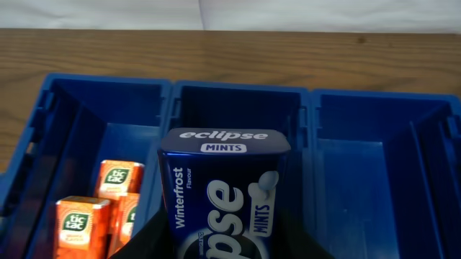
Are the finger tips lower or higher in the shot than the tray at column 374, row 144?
lower
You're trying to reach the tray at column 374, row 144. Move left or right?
right
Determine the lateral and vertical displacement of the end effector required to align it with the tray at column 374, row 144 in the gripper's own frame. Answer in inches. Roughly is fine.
right: 5, down: 2
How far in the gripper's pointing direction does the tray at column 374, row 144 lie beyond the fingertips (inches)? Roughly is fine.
5
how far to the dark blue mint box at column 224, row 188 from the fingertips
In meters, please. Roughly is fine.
0.04
